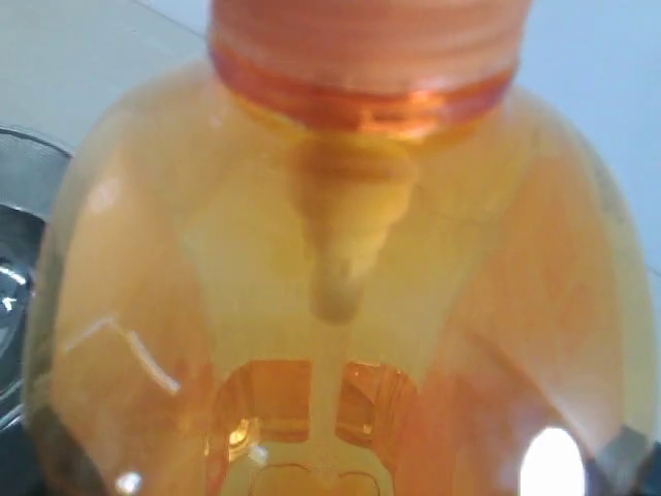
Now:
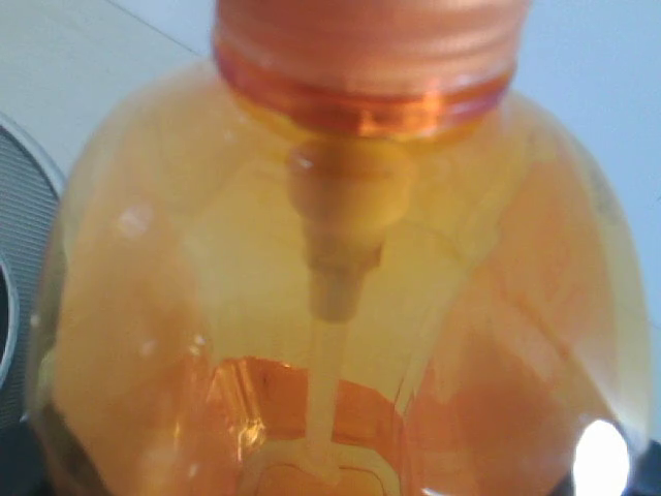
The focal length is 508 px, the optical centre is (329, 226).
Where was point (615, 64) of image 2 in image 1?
[619, 51]
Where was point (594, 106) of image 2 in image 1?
[608, 94]
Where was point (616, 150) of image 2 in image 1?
[642, 135]
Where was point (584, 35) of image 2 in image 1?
[580, 27]
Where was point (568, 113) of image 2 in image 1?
[584, 102]
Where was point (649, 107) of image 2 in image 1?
out of view
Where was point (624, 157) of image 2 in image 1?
[652, 142]
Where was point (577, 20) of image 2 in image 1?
[571, 13]
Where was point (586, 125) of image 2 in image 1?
[605, 113]
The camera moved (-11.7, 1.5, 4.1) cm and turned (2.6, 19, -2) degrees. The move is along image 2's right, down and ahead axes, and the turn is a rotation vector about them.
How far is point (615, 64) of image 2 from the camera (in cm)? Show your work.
Same point in image 1: (619, 51)
Lens distortion: small
Without the rotation = (619, 51) rotated by (-2.6, -19, 2) degrees = (428, 101)
Disparity in x = 428 - 615 = -187 px
Pixels from centre = 428 - 329 = 99 px
Depth = (focal length × move right - pixels from centre × move ahead) / disparity = (508 × (-11.7) - 99 × 4.1) / (-187) = (-5943.6 - 405.9) / (-187) = -6349.5 / (-187) = 34.0 cm
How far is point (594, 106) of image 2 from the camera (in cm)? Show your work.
Same point in image 1: (608, 94)
Lens distortion: small
Without the rotation = (608, 94) rotated by (-2.6, -19, 2) degrees = (418, 138)
Disparity in x = 418 - 594 = -176 px
Pixels from centre = 418 - 329 = 89 px
Depth = (focal length × move right - pixels from centre × move ahead) / disparity = (508 × (-11.7) - 89 × 4.1) / (-176) = (-5943.6 - 364.9) / (-176) = -6308.5 / (-176) = 35.8 cm
